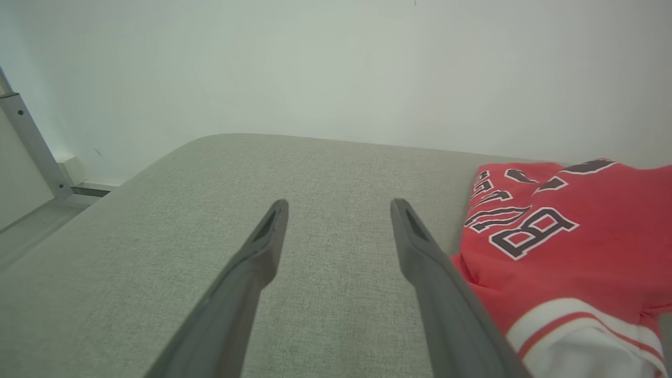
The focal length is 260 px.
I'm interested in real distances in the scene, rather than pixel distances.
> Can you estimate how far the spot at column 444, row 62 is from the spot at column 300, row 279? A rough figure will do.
Roughly 580 mm in a straight line.
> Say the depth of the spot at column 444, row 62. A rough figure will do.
The depth is 563 mm.
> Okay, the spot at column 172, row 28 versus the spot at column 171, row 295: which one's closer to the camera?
The spot at column 171, row 295, I think.
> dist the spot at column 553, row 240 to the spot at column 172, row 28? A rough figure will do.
About 811 mm, straight-line.
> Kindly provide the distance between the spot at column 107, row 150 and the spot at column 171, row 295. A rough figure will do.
Best guess: 845 mm.
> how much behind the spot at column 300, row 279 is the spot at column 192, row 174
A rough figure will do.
138 mm farther.
